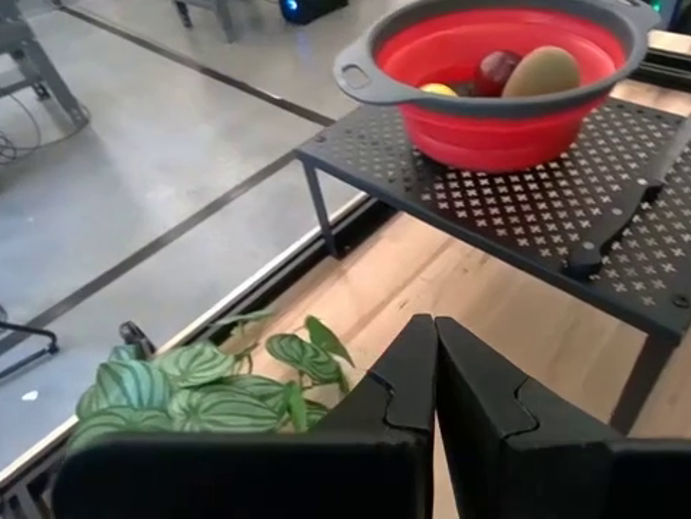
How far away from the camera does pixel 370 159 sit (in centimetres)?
38.6

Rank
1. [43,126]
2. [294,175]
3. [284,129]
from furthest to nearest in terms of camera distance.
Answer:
[43,126], [284,129], [294,175]

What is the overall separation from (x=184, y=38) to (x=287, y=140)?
1814 mm

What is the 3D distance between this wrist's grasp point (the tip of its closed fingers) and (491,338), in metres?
0.32

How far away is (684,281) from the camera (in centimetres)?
25.3

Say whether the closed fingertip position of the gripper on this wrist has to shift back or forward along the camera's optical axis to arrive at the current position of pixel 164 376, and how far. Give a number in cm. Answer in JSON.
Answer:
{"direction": "forward", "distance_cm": 16.9}

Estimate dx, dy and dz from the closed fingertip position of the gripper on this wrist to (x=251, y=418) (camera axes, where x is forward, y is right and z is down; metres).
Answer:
(0.153, -0.071, 0.068)

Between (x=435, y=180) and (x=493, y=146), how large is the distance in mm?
60

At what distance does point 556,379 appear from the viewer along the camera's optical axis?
366mm

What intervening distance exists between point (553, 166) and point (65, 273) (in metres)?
2.03

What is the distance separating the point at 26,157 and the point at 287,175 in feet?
5.04

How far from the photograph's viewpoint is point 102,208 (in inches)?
87.36

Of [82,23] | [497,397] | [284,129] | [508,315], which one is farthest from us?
[82,23]

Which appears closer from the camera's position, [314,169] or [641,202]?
[641,202]

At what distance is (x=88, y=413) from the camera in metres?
0.27

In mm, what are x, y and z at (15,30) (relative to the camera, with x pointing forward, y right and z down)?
(2596, -1720, -1194)

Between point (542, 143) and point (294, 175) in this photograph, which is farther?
point (294, 175)

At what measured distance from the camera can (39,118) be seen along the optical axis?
2.91 metres

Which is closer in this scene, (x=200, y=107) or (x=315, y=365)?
(x=315, y=365)

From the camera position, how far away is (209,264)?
181.9 centimetres

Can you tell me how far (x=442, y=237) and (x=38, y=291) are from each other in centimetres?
188.2

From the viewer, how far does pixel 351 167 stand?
0.38 m

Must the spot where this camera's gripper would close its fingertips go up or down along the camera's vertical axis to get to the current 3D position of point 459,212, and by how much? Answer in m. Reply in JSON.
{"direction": "up", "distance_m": 0.053}

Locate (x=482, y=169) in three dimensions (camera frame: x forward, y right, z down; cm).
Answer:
(33.3, 10.0, -6.6)

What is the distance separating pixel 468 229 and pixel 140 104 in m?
3.05

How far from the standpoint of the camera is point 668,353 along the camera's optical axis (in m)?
0.25

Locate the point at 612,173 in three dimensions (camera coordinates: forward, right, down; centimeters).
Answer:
(32.6, 19.6, -6.3)
